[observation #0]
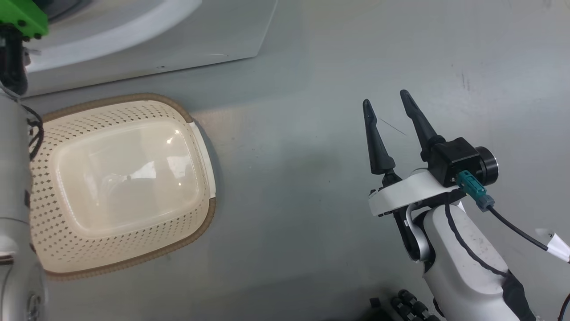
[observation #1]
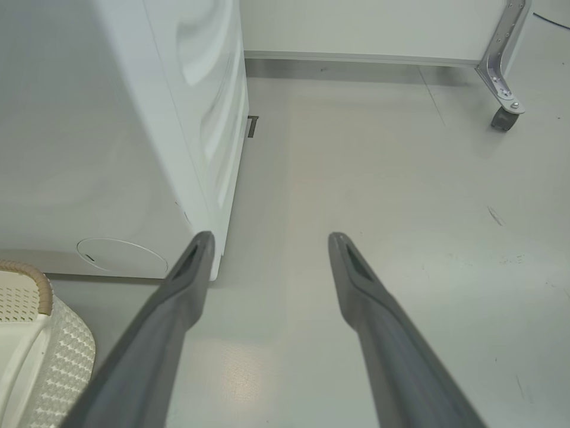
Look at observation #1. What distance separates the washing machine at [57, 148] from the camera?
approx. 19.6 cm
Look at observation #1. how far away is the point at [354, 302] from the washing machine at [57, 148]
approx. 22.9 cm
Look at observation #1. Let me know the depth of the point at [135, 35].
approx. 15.9 cm
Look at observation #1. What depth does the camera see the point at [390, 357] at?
approx. 6.5 cm
